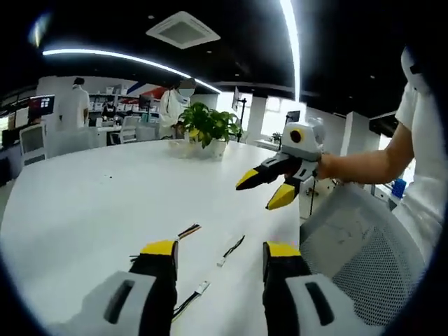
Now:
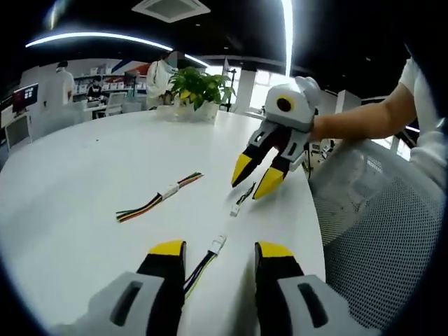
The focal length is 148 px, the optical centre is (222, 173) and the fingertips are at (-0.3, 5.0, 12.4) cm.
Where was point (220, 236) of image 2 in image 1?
[205, 281]
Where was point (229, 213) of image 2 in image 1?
[216, 263]
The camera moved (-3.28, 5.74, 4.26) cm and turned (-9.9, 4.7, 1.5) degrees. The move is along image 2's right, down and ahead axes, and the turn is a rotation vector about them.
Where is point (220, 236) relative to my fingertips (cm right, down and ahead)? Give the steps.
In image 1: (205, 281)
Lens distortion: too large to triangulate
Depth ~ 14.8 cm
Right of the camera ~ -0.3 cm
Down from the camera ~ 6.7 cm
Offset = (right, down, depth) - fingertips = (-0.3, 6.7, 14.8) - (-0.3, 5.0, 12.4) = (0.0, 1.7, 2.4) cm
Between the fingers? no
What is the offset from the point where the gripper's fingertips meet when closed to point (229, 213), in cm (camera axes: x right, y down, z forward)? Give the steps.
In image 1: (216, 263)
Lens distortion: significant, but it mostly cancels in the depth
With the camera's turn undone = (216, 263) rotated by (9.9, -4.7, -1.5) degrees = (207, 232)
Disparity in x = 207 - 229 = -22 px
Pixels from centre = 207 - 222 = -15 px
Depth = (focal length * move right - pixels from centre * move ahead) / disparity = (148 * (-3.28) - (-15) * 4.26) / (-22) = (-485.44 - (-63.9)) / (-22) = -421.54 / (-22) = 19.2 cm
Right of the camera = (x - centre x) * depth / focal length = (229 - 222) * 19.2 / 148 = 0.9 cm
Down from the camera = (y - centre y) * depth / focal length = (213 - 173) * 19.2 / 148 = 5.2 cm
Offset = (right, down, depth) - fingertips = (0.9, 5.2, 19.2) - (-0.3, 5.0, 12.4) = (1.2, 0.2, 6.8) cm
Between the fingers? no
